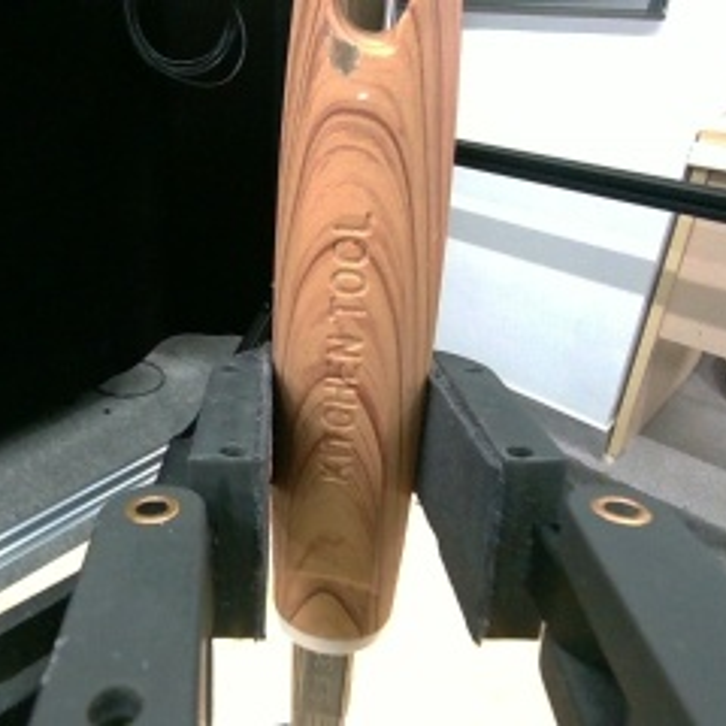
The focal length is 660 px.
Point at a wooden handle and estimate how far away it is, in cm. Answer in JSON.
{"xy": [367, 125], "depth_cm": 8.4}
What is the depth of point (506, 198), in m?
1.433
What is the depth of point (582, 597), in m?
0.062
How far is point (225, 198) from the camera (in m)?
1.639
